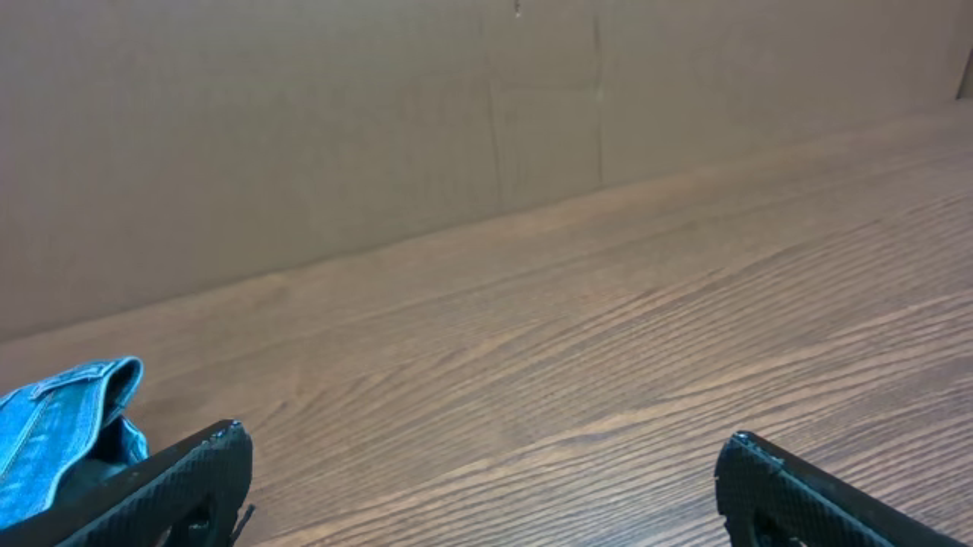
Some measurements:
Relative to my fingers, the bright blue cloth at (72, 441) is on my left.
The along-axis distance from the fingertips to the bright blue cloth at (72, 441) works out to 12.4 cm.
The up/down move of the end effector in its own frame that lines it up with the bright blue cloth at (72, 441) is 12.3 cm down.
